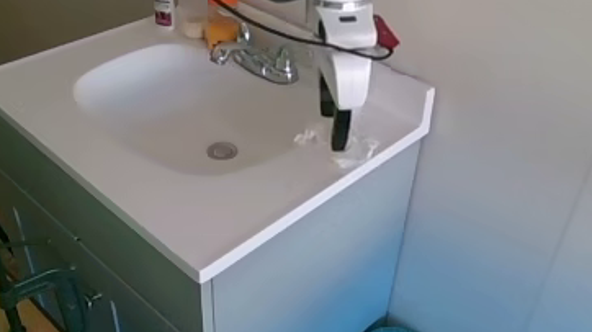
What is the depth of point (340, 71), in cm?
78.9
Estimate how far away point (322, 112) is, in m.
0.976
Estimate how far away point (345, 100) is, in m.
0.807
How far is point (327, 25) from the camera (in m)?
0.787
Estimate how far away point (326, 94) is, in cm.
96.0
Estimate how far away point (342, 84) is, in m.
0.796
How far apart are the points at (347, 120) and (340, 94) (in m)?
0.080
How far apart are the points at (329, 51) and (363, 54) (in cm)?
4.2
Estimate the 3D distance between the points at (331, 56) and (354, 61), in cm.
2.9
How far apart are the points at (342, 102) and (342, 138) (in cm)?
9.9
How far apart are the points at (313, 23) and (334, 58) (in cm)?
6.6
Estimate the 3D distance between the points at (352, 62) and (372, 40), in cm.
3.6
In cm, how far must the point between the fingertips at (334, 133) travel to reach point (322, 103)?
5.0
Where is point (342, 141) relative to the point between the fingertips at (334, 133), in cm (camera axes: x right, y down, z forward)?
0.8, 1.3, -5.1
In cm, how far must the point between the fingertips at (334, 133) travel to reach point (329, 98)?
5.4
